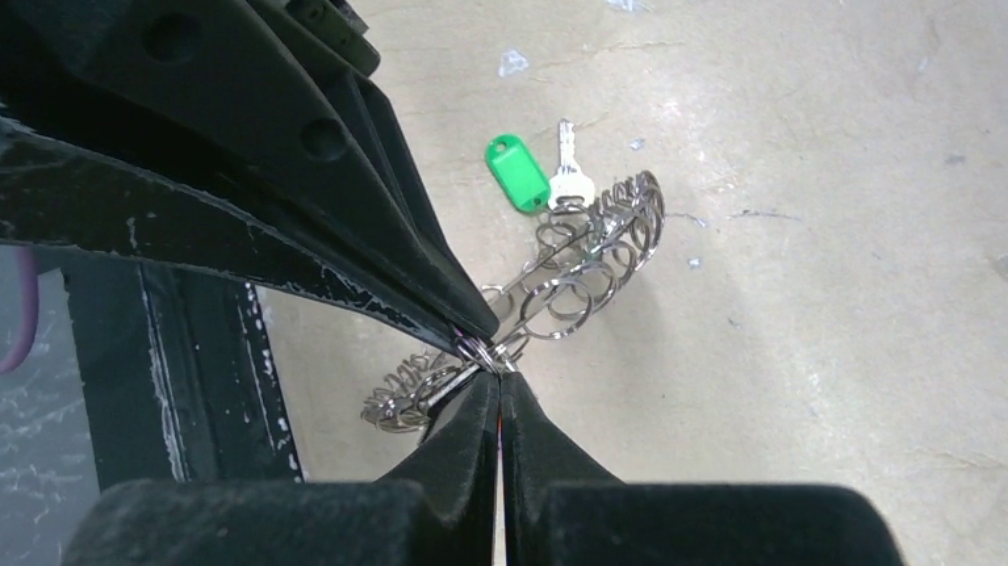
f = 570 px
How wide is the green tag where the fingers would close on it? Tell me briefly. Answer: That'd be about 2.3 cm.
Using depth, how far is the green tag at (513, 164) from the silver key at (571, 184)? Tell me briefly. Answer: Straight line: 3.2 cm.
